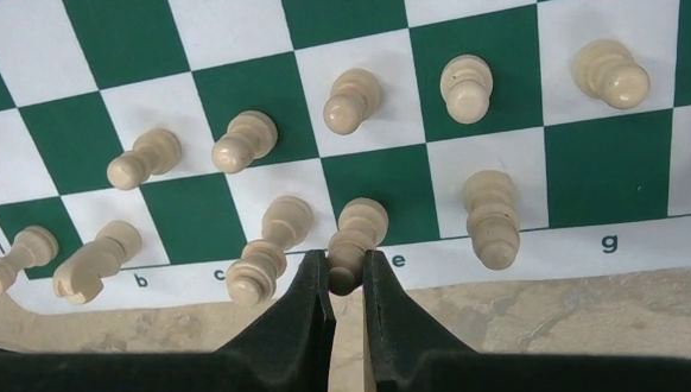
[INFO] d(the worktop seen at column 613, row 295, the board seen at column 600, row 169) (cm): 5.2
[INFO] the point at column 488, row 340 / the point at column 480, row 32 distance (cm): 11.8
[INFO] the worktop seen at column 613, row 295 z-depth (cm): 18.4
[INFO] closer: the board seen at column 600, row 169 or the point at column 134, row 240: board seen at column 600, row 169
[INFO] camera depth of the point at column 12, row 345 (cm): 25.8
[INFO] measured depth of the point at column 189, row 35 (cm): 16.9
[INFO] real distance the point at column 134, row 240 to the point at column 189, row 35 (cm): 8.7
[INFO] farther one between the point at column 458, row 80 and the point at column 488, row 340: point at column 488, row 340
